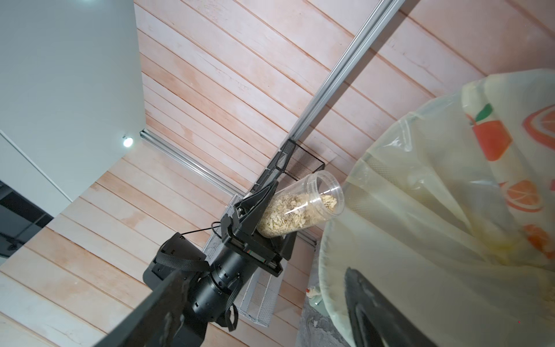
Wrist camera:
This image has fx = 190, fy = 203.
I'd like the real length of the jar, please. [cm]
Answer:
10.8 cm
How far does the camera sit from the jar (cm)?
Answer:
21.6 cm
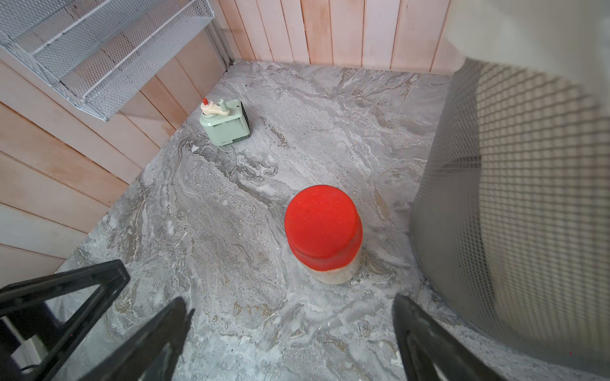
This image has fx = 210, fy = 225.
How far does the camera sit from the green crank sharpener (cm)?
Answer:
41.1 cm
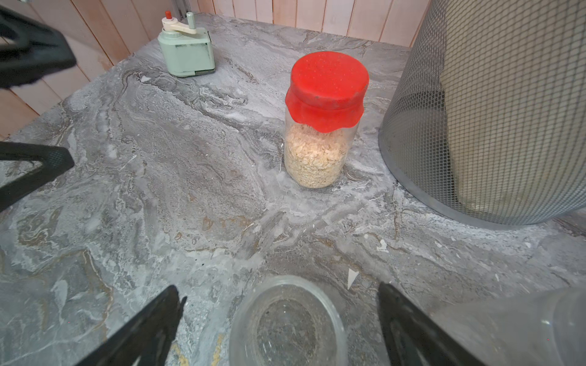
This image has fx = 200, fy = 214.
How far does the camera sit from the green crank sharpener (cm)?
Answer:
35.5 cm
